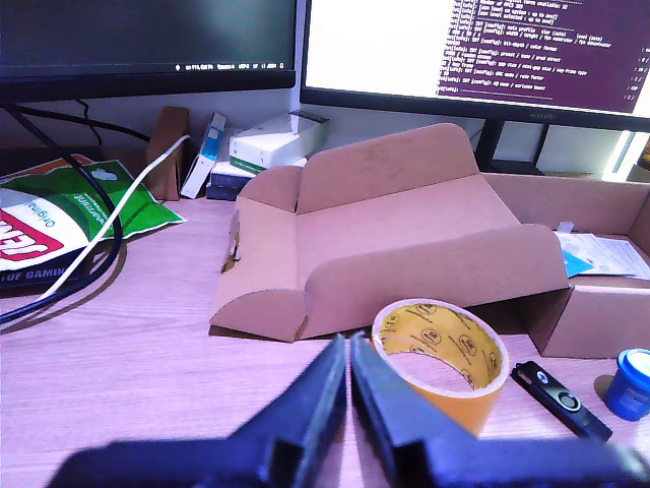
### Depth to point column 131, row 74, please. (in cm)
37.8

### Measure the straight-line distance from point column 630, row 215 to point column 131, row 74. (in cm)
52.5

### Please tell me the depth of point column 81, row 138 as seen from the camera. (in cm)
55.2

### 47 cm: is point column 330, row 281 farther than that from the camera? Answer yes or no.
No

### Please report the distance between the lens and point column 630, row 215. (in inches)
20.3

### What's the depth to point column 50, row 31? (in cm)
33.2

